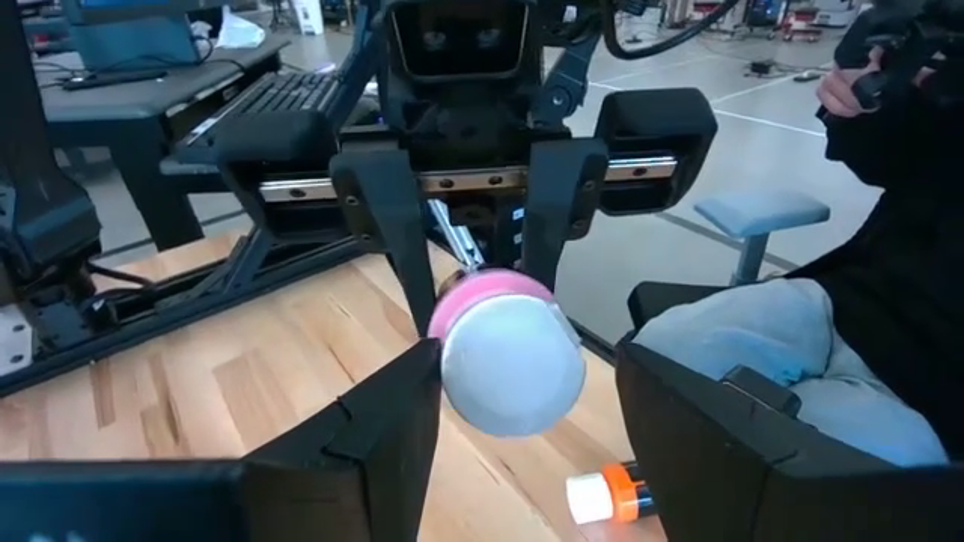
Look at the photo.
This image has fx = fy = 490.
| forward gap from the jaw tips along the tool axis to the white cap at (x=588, y=488) | 139 mm. |
| the white cap at (x=588, y=488) left or right of hand | Right. |
